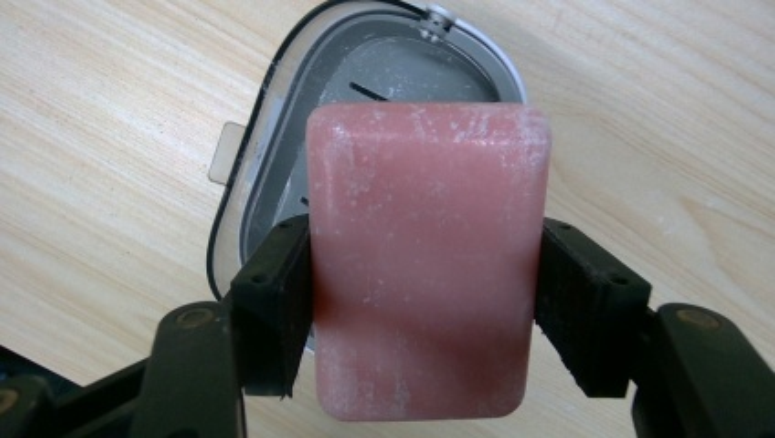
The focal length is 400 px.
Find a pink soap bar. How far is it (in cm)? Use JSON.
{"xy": [428, 168], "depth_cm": 7.4}
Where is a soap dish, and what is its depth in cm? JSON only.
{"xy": [370, 50], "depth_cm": 14.6}
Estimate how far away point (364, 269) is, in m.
0.079
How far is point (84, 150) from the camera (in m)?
0.198
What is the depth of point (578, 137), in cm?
17.2
